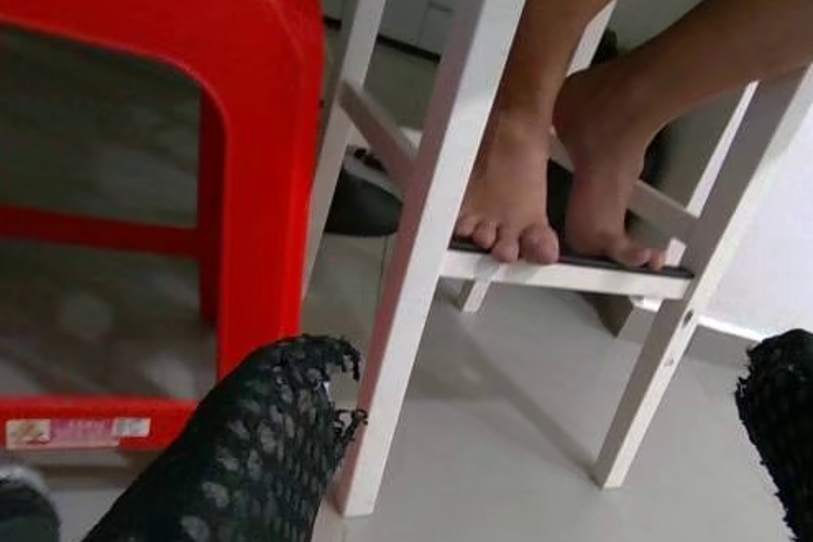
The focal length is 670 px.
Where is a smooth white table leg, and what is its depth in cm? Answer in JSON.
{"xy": [779, 104], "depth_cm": 62.4}
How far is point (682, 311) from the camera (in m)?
0.72
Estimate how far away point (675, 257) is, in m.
0.84
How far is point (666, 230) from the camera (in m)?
0.75
